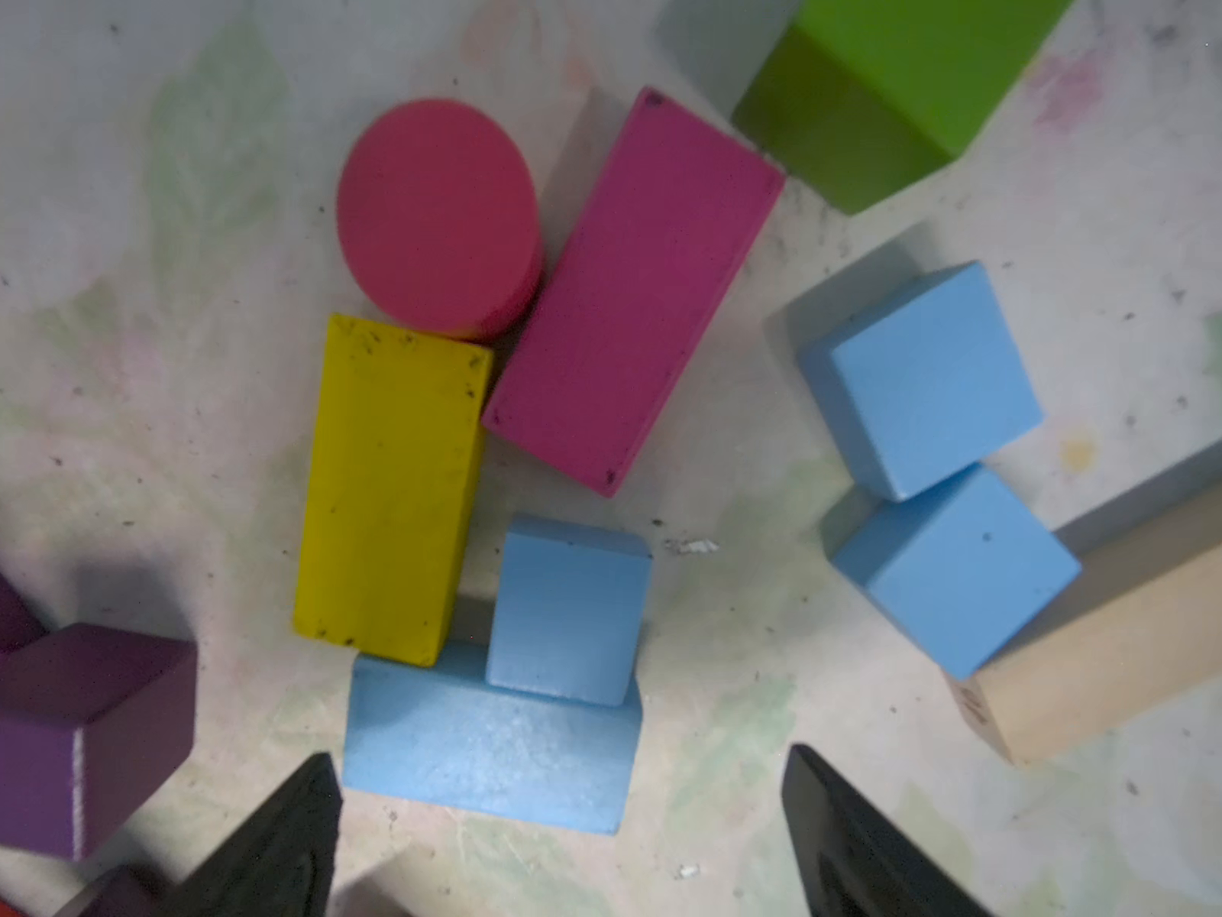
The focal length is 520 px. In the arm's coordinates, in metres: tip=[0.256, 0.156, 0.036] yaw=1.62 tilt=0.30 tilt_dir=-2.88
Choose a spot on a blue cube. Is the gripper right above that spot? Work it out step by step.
Blue cube: pixel (567, 612)
Spot straight below the gripper: (556, 736)
Error right in the image ≈ 0.002 m
Error up in the image ≈ 0.025 m
Image right, in the arm's axes = (cos(yaw), sin(yaw)) = (cos(1.62), sin(1.62)) = (-0.049, 0.999)
Image up, in the arm's axes = (-sin(yaw), cos(yaw)) = (-0.999, -0.049)
Move = error right × image right + error up × image up = 0.002 × (-0.049, 0.999) + 0.025 × (-0.999, -0.049) = (-0.025, 0.001) m
Goal = tip + move = (0.256, 0.156) + (-0.025, 0.001) = (0.231, 0.157) m
Length of the move = √((-0.025)² + 0.001²) = 0.025 m
Lined up (within 0.02 m)? 0.025 ≥ 0.02, so no
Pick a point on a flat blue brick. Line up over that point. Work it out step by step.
Flat blue brick: pixel (490, 738)
Spot straight below the gripper: (556, 736)
Error right in the image ≈ -0.014 m
Error up in the image ≈ 0.000 m
Image right, in the arm's axes = (cos(yaw), sin(yaw)) = (cos(1.62), sin(1.62)) = (-0.049, 0.999)
Image up, in the arm's axes = (-sin(yaw), cos(yaw)) = (-0.999, -0.049)
Move = error right × image right + error up × image up = -0.014 × (-0.049, 0.999) + 0.000 × (-0.999, -0.049) = (0.001, -0.014) m
Goal = tip + move = (0.256, 0.156) + (0.001, -0.014) = (0.257, 0.142) m
Length of the move = √(0.001² + (-0.014)²) = 0.014 m
Lined up already (within 0.02 m)? 0.014 < 0.02, so yes
